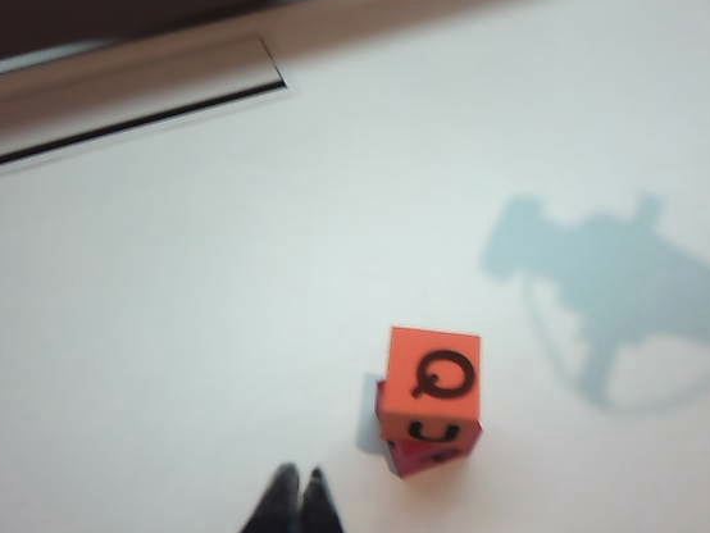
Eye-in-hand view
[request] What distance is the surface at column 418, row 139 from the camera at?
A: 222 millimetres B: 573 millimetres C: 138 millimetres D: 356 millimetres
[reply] B
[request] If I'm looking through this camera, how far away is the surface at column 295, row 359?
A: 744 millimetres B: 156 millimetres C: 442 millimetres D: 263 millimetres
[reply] C
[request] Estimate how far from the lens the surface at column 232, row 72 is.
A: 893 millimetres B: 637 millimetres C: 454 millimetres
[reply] B
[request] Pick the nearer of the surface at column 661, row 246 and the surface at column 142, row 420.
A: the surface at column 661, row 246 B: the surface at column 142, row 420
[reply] B
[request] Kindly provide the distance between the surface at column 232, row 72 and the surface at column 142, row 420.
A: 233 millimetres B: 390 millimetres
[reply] B
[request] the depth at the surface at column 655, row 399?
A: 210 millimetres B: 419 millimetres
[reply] B
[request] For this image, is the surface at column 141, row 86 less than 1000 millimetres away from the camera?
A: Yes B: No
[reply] A
